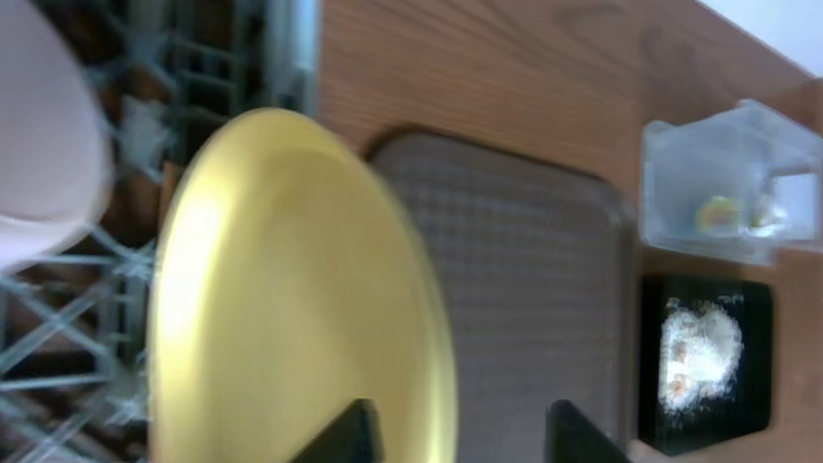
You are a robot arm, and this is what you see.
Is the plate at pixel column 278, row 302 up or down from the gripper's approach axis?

down

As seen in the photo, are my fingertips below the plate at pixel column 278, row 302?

yes

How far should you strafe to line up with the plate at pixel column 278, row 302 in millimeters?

76 millimeters to the left

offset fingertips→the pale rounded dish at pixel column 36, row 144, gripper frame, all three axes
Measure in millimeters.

139 millimeters to the left, 39 millimeters up, 85 millimeters forward

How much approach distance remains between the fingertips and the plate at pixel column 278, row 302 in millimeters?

approximately 103 millimeters

